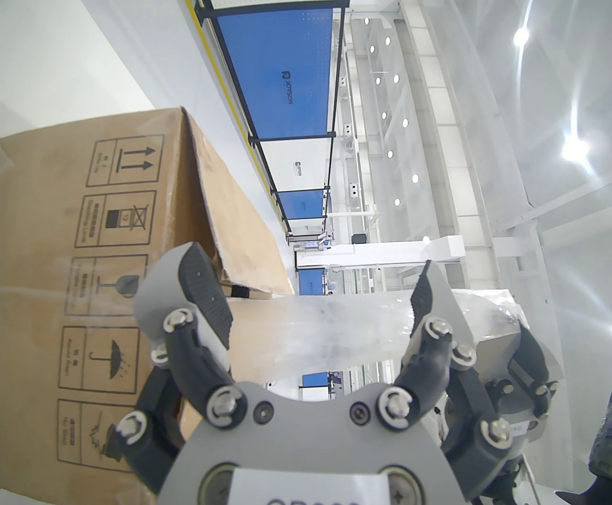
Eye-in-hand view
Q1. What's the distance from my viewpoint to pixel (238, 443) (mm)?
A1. 55

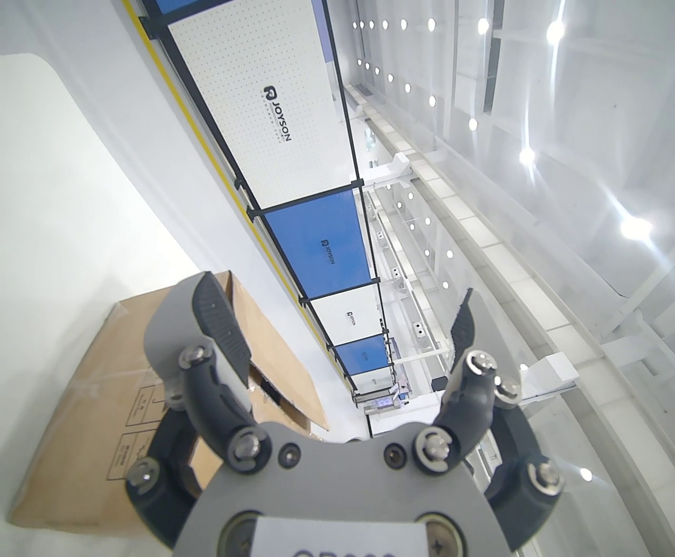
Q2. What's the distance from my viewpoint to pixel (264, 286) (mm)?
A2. 2412

